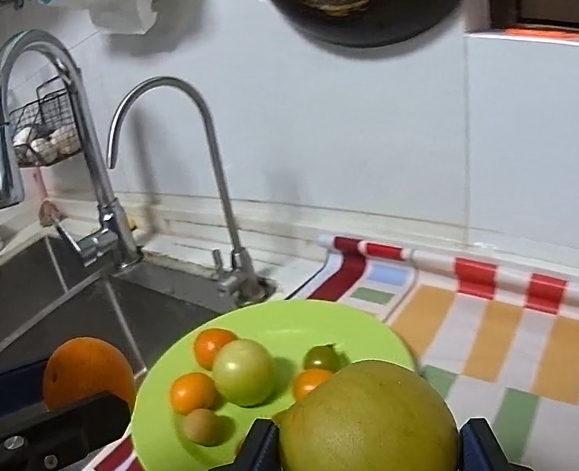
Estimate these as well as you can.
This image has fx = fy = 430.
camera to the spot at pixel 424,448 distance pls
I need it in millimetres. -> 92
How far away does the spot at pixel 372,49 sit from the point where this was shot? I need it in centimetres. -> 37.6
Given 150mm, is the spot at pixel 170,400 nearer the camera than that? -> no
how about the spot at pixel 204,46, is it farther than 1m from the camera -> no
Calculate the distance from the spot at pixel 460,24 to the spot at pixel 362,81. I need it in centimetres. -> 11.2
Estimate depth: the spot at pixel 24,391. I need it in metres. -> 0.152
